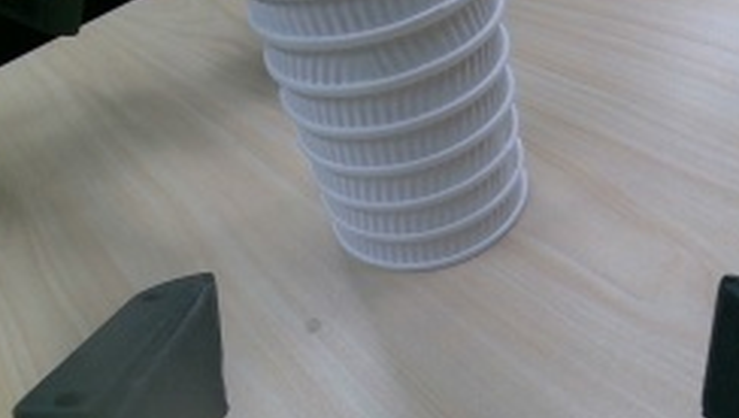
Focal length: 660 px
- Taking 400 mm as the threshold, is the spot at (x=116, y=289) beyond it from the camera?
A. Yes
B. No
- B.
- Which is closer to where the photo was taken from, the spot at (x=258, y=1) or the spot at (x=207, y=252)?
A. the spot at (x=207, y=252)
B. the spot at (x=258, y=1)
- B.
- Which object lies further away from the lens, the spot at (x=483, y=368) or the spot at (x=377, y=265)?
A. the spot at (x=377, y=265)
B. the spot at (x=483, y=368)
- A.
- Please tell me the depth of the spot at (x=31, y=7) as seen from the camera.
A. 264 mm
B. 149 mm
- A.
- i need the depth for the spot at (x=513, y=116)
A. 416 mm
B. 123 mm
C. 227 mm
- C.
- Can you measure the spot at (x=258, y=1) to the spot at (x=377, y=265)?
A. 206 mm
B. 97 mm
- B.
